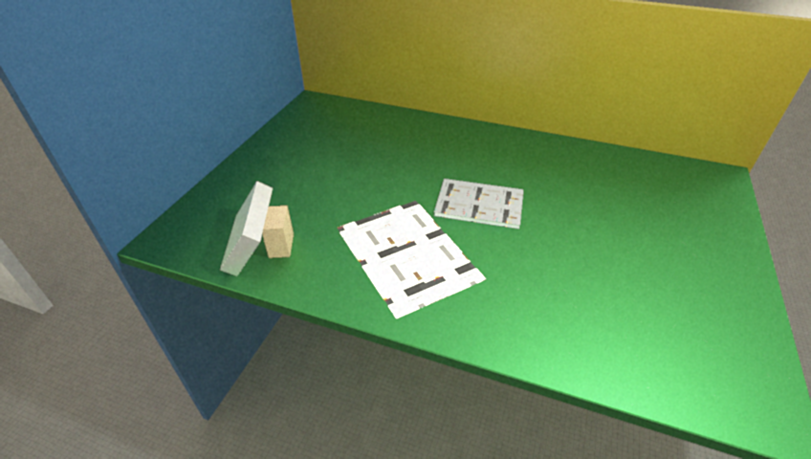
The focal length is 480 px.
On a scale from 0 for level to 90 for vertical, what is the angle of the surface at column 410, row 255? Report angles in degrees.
0°.

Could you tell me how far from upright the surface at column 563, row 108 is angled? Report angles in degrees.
0°.

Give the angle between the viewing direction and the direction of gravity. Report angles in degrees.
48°.

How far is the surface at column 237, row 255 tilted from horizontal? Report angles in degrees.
90°.

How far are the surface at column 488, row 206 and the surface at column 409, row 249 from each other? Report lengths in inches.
9.2 inches.

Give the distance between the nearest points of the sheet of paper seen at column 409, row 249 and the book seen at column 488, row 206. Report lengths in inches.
0.4 inches.

